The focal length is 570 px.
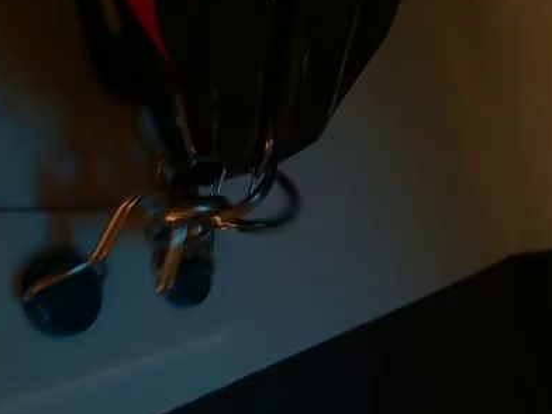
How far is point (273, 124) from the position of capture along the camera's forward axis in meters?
0.084

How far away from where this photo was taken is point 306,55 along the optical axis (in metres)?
0.079

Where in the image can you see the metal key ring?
(213, 206)

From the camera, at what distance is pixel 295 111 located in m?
0.084

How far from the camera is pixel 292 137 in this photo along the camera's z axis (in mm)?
87

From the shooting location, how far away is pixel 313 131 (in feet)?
0.299

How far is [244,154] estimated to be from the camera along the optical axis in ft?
0.273

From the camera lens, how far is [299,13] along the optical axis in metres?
0.076

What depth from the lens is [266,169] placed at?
0.316ft
